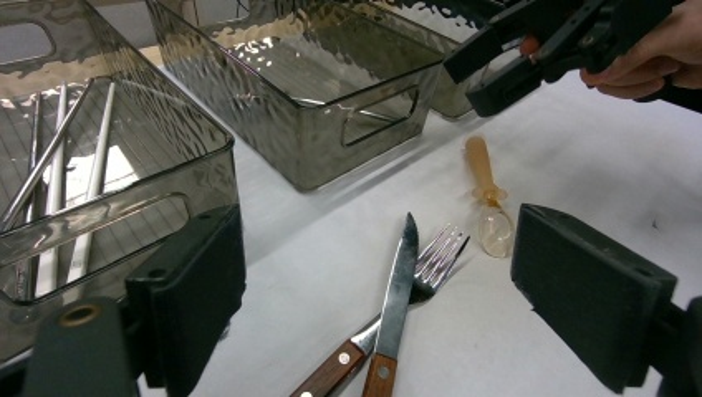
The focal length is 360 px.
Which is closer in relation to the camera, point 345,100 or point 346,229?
point 345,100

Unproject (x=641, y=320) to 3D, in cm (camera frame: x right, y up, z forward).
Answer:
(5.0, -2.1, 6.2)

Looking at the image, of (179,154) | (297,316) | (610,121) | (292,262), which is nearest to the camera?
(297,316)

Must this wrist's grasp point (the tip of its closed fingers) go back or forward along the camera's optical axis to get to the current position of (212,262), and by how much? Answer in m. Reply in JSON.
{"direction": "back", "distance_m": 0.035}

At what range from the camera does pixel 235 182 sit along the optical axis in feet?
0.700

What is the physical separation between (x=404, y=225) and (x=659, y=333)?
0.645 ft

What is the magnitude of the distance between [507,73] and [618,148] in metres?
0.246

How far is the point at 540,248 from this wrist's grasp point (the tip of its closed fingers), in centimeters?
4.6

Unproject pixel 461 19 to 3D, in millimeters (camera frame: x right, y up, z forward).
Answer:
(140, 230, 455)

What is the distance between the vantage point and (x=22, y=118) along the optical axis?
30.3 cm

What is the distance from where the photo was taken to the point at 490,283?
0.239 m

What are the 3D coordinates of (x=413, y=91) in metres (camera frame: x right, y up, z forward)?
(0.052, 0.090, 0.300)

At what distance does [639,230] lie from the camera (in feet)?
0.952

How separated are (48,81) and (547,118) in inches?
20.07

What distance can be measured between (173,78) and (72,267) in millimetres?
242

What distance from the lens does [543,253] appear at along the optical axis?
83mm

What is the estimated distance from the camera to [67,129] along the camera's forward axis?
0.298m

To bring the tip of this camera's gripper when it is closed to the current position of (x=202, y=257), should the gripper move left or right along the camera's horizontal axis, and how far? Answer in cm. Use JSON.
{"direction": "left", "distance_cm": 4.0}

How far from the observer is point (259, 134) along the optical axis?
0.286m

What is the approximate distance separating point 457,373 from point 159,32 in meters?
0.393

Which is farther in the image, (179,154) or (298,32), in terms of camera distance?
(298,32)

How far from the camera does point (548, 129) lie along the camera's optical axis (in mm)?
387

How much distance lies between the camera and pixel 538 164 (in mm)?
339

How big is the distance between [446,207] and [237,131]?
0.191 m

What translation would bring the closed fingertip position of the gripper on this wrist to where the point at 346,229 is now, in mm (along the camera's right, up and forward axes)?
(-12, -14, 146)

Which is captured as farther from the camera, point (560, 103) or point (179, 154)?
point (560, 103)

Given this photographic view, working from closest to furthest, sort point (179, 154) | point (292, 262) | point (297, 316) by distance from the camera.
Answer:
point (297, 316)
point (292, 262)
point (179, 154)
